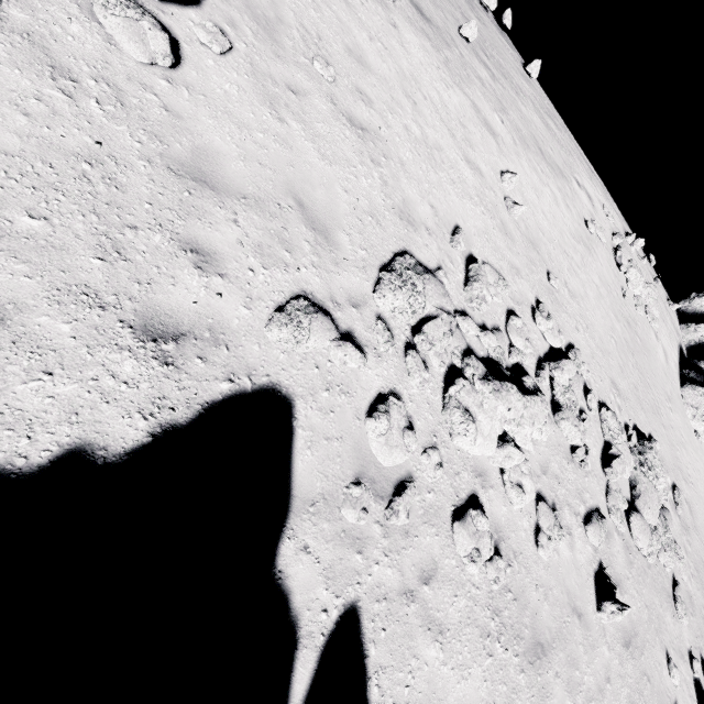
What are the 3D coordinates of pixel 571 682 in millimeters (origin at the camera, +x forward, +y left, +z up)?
(6438, -4013, -6045)

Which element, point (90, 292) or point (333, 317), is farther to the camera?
point (333, 317)

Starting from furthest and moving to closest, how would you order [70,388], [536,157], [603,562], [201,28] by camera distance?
[536,157] → [603,562] → [201,28] → [70,388]

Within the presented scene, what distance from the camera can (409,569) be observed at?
4863 mm

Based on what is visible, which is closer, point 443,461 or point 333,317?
point 333,317

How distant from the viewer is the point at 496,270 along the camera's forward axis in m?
9.19

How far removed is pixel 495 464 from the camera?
670 cm

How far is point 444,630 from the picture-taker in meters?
4.95

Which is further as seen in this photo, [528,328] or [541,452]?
[528,328]

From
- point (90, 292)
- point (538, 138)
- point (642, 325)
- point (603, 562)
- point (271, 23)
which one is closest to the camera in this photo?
point (90, 292)

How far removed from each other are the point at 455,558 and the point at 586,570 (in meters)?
4.66

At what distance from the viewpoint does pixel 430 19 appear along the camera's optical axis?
39.3 ft

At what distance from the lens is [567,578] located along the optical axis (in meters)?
7.28

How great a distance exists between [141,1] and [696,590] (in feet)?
70.1

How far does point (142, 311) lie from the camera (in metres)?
3.67

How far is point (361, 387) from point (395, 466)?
1275mm

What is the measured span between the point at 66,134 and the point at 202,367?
2827mm

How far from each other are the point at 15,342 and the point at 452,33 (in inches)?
650

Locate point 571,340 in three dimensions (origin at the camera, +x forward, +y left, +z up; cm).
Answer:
(1086, -677, 36)

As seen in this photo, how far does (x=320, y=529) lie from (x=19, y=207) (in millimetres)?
4494

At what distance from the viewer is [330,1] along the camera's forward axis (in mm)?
8203

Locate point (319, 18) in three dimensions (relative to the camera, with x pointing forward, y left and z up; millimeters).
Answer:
(7645, 705, 7250)

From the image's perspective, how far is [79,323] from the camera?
3.29 meters
